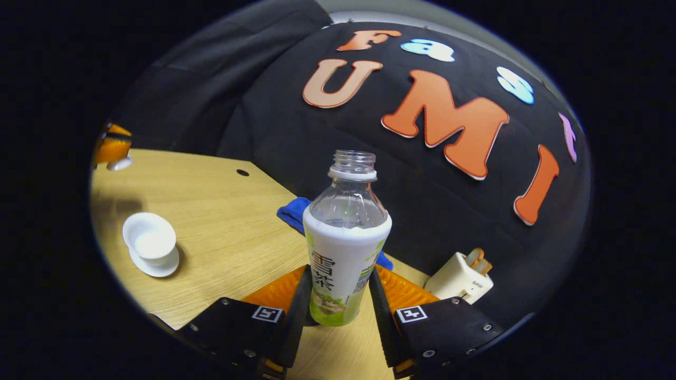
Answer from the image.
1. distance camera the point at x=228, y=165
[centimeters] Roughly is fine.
55
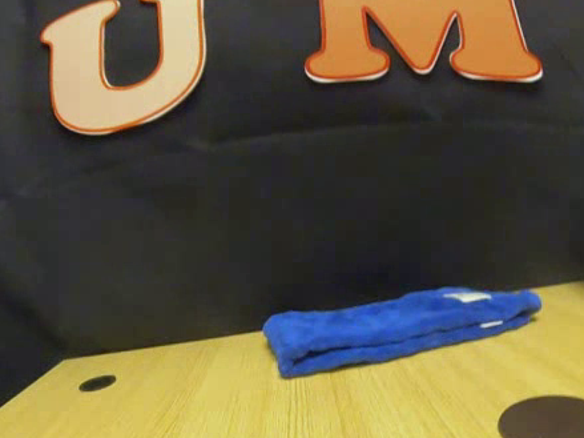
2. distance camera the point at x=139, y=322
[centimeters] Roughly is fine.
66
